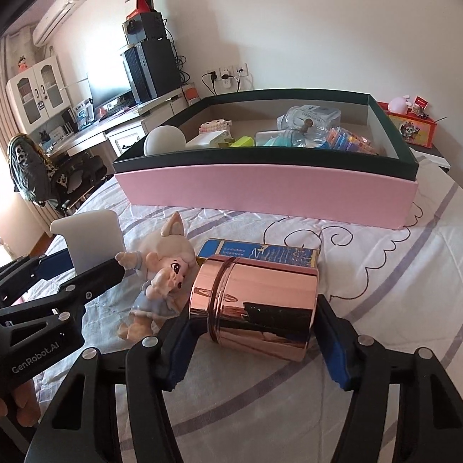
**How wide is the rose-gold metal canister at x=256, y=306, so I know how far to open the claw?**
Just about 5.4 centimetres.

